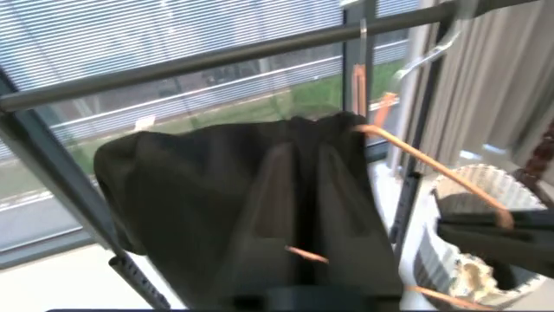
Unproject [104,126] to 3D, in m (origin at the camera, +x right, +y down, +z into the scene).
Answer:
(-0.789, -0.145, 1.304)

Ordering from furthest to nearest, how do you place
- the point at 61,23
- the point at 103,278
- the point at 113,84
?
the point at 103,278, the point at 61,23, the point at 113,84

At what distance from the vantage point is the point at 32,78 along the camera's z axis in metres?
1.114

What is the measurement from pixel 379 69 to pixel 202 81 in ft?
2.926

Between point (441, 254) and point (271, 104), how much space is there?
99.0 centimetres

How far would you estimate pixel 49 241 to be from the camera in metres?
1.579

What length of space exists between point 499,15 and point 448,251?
42.13 inches

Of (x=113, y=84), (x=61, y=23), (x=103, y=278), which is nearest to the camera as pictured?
(x=113, y=84)

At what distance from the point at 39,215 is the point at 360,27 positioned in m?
1.810

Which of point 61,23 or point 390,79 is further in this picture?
point 390,79

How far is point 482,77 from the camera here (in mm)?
1351

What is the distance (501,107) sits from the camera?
1.580 metres

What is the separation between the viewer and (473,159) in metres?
1.634

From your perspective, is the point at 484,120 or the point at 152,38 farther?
the point at 484,120

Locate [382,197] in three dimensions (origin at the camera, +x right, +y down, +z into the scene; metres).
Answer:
(0.603, 0.222, 1.567)

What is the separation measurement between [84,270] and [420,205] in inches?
70.93

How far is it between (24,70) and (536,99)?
243.3 centimetres

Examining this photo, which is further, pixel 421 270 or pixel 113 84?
pixel 421 270

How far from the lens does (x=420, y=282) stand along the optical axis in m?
1.112

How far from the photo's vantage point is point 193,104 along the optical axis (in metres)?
1.357

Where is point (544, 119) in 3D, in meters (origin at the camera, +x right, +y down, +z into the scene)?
(1.407, -0.199, 1.453)

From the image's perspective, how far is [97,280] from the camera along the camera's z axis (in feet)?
4.670

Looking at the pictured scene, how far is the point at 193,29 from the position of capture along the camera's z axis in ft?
3.833
